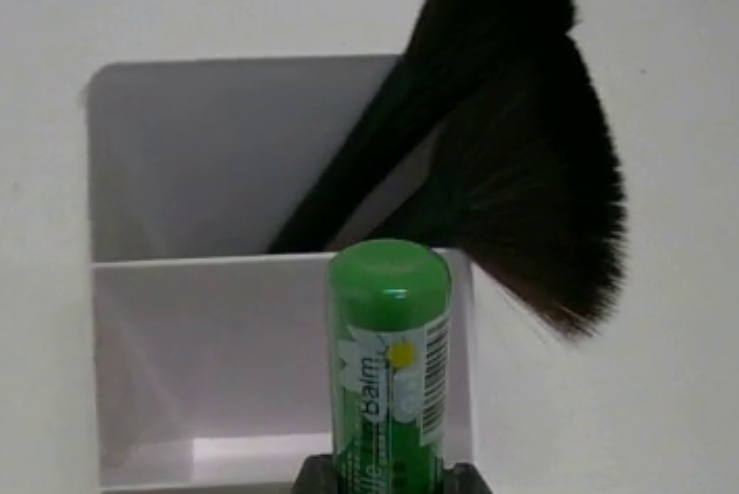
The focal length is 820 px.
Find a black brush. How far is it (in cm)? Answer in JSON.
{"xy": [523, 188], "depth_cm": 18.0}
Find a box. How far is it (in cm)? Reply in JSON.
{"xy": [213, 390], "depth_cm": 26.4}
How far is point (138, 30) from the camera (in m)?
0.397
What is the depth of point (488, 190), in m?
0.189
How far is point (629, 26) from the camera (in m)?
0.408
